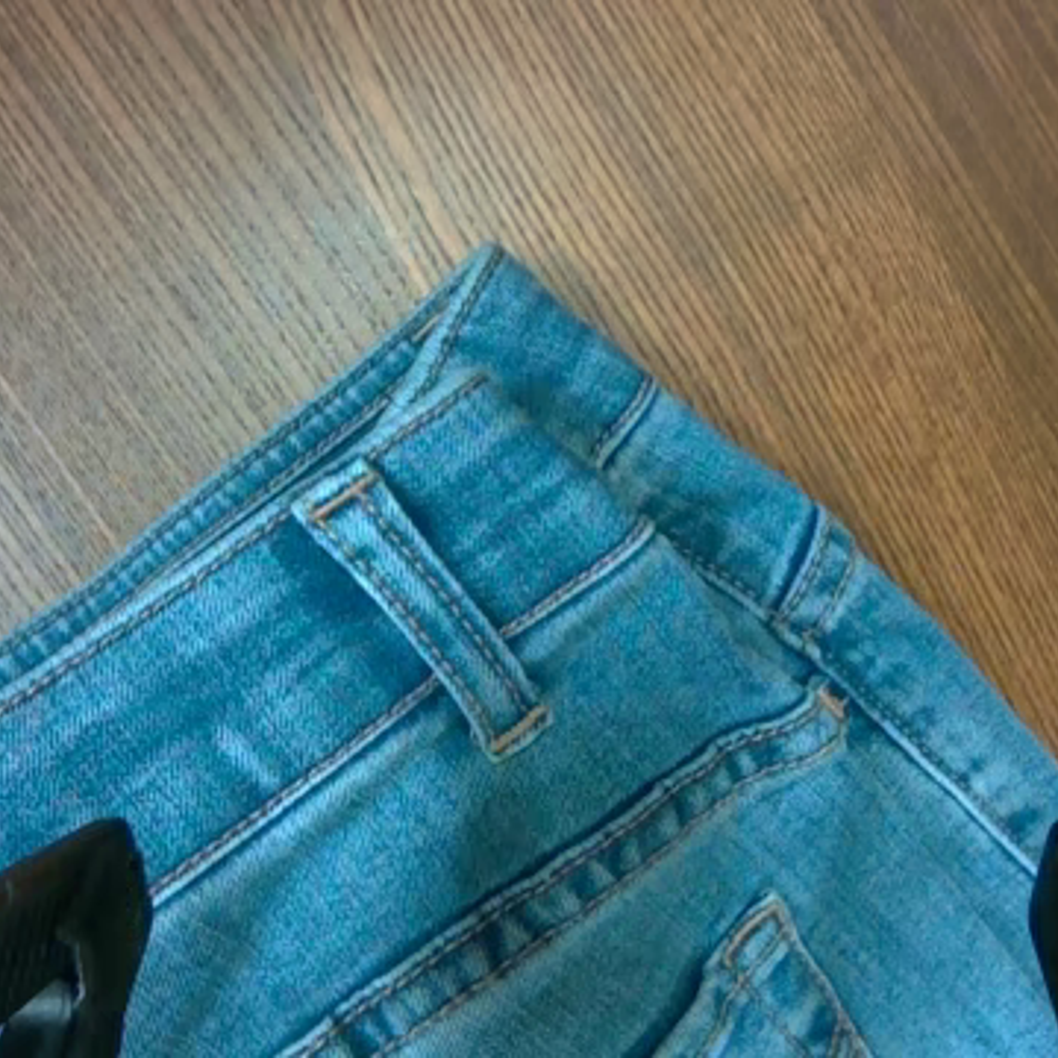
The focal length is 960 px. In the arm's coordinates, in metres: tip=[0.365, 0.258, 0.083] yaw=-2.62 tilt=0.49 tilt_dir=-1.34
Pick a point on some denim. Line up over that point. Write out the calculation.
Denim: at (580, 789)
Going straight down, the gripper lands at: (520, 704)
Error right in the picture ≈ 0.010 m
Error up in the picture ≈ -0.013 m
Picture right, in the arm's axes = (cos(yaw), sin(yaw)) = (cos(-2.62), sin(-2.62)) = (-0.867, -0.498)
Picture up, in the arm's axes = (-sin(yaw), cos(yaw)) = (0.498, -0.867)
Move = error right * picture right + error up * picture up = 0.010 * (-0.867, -0.498) + (-0.013) * (0.498, -0.867) = (-0.015, 0.006) m
New position = tip + move = (0.365, 0.258) + (-0.015, 0.006) = (0.350, 0.264) m
Distance to move = sqrt((-0.015)^2 + 0.006^2) = 0.016 m
Lined up already (within 0.02 m)? 0.016 < 0.02, so yes
